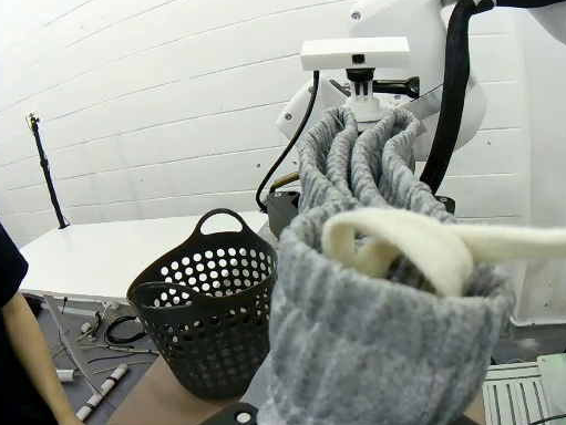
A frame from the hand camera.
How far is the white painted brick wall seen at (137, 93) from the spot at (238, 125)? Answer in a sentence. Measured in 3D, the distance from the white painted brick wall seen at (137, 93) to the spot at (238, 125) is 55.1 cm.
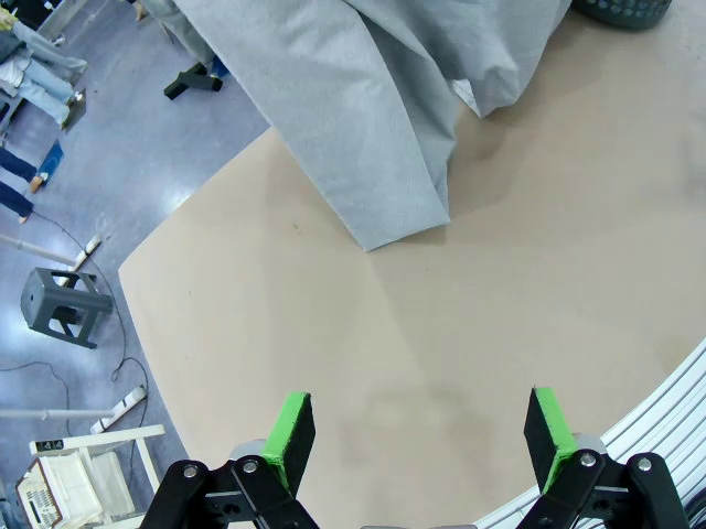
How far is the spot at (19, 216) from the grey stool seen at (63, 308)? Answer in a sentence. Measured in 3D, the distance from the spot at (19, 216) to the grey stool seen at (63, 308) is 157.5 cm.
